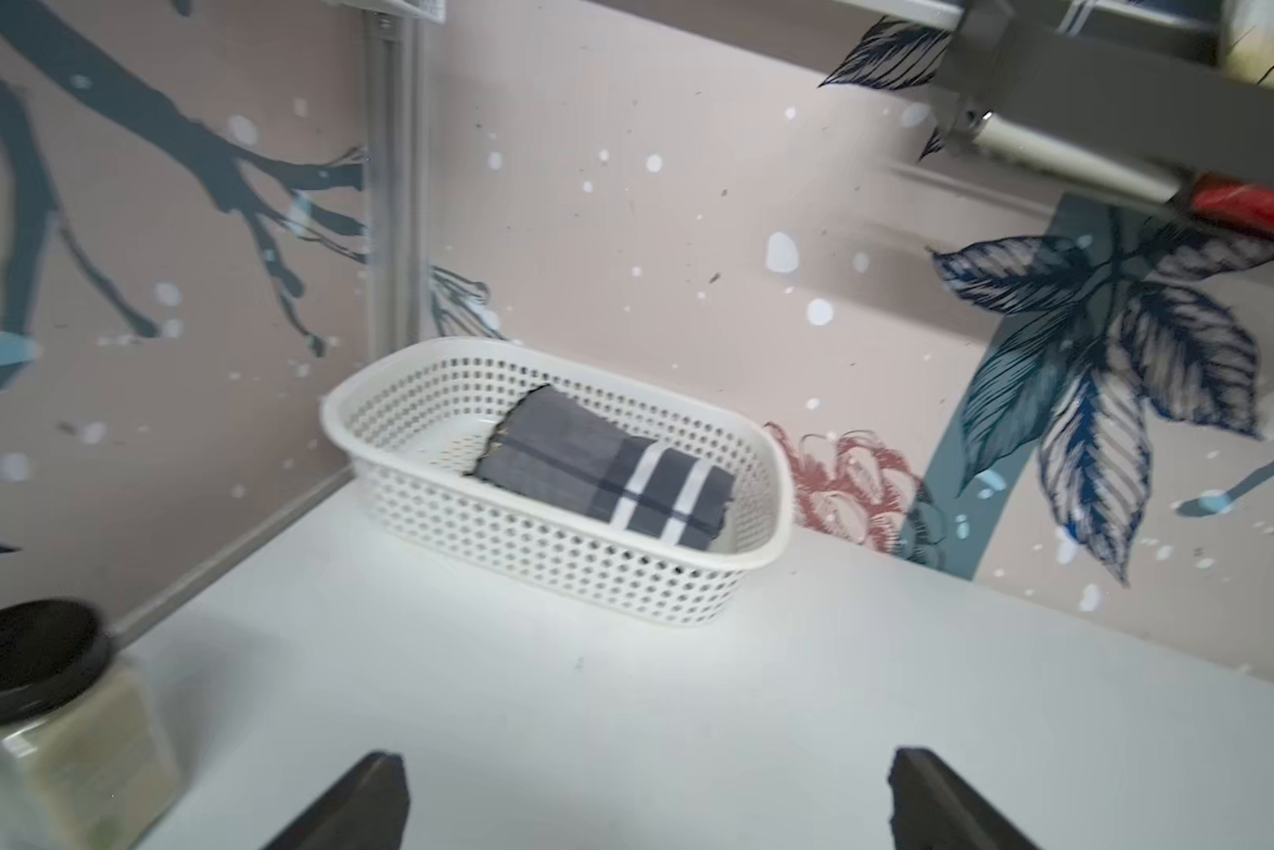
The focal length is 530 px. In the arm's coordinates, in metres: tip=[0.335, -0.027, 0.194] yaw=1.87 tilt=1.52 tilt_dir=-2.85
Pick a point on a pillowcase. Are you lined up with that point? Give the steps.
Pillowcase: at (607, 480)
Spot straight below the gripper: below the image
Offset right in the image: about -0.010 m
Offset up in the image: about 0.320 m
Image right, in the arm's axes = (cos(yaw), sin(yaw)) = (cos(1.87), sin(1.87)) = (-0.295, 0.956)
Image up, in the arm's axes = (-sin(yaw), cos(yaw)) = (-0.956, -0.295)
Move = offset right * image right + offset up * image up = -0.010 * (-0.295, 0.956) + 0.320 * (-0.956, -0.295) = (-0.303, -0.104) m
Target = tip + move = (0.335, -0.027) + (-0.303, -0.104) = (0.032, -0.131) m
Distance to move = sqrt((-0.303)^2 + (-0.104)^2) = 0.320 m
Lined up (within 0.02 m)? 0.320 >= 0.02, so no
